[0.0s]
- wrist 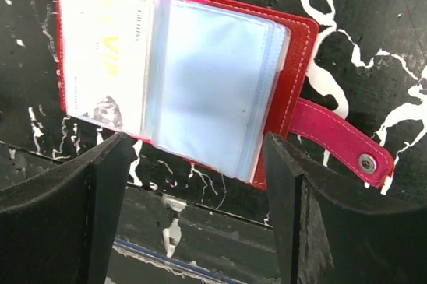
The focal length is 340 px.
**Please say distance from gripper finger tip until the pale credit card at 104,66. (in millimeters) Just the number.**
94

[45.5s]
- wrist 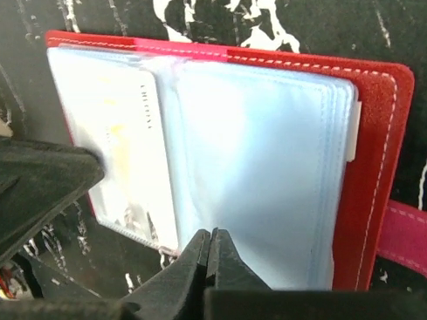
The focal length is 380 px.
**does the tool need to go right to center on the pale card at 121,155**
Nope

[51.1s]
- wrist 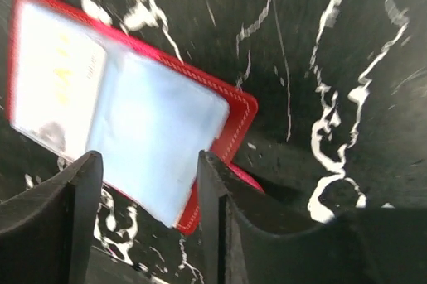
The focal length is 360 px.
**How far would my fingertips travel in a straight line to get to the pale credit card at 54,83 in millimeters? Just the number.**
102

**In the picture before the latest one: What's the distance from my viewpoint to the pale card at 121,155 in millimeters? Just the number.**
169

